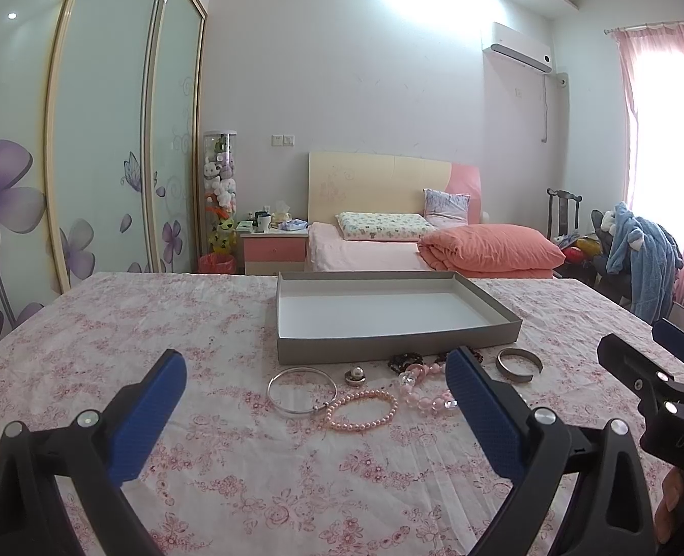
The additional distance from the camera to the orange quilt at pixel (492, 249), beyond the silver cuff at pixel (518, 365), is 1.0 metres.
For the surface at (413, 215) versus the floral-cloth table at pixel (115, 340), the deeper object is the surface at (413, 215).
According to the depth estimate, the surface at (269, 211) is 2.3 metres from the camera.
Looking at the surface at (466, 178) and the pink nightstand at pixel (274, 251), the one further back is the surface at (466, 178).
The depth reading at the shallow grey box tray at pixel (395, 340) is 0.3 metres.
